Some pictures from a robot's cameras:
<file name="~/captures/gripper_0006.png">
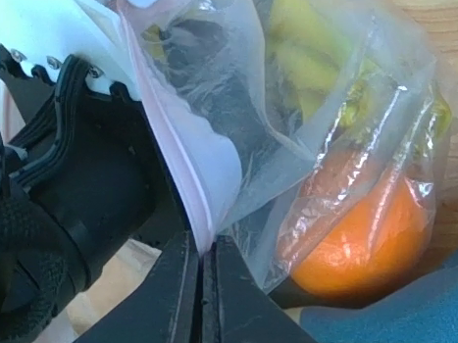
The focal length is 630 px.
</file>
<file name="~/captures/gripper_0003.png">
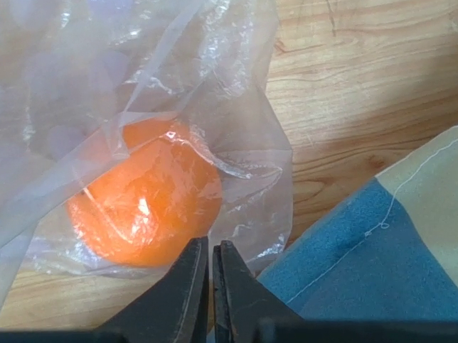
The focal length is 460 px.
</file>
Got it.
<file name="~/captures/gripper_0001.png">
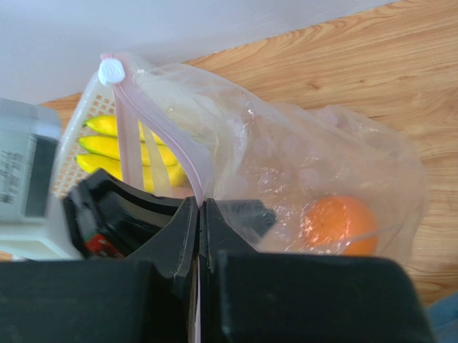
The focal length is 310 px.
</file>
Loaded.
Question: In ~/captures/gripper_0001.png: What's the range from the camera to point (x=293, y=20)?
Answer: Maybe 0.422 m.

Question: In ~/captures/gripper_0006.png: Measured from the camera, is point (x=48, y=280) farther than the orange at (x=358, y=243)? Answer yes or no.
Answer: No.

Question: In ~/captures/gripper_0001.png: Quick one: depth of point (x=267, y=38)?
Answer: Maybe 0.455 m.

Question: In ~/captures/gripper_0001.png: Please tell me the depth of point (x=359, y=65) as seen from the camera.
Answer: Maybe 0.406 m.

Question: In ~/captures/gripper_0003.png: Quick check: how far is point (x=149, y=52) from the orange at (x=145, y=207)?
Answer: Straight line: 0.088 m.

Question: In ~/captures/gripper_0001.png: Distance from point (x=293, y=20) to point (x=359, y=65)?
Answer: Just about 0.105 m.

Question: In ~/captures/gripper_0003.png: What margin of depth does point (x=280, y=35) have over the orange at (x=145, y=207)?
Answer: 0.038 m.

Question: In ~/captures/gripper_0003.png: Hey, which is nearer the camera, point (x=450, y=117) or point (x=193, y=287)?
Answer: Point (x=193, y=287) is in front.

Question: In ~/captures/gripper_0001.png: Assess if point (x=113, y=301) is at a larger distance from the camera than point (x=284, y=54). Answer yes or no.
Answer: No.

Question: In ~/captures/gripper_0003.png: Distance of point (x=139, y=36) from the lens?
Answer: 0.243 m from the camera.

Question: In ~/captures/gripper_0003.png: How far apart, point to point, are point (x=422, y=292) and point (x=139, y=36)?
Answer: My estimate is 0.181 m.

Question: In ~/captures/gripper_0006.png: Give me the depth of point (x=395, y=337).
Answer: About 0.254 m.

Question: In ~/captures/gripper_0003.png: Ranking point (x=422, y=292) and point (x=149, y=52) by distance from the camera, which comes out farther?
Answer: Point (x=149, y=52) is the more distant one.

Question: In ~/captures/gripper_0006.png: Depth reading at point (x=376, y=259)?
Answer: Somewhere near 0.310 m.

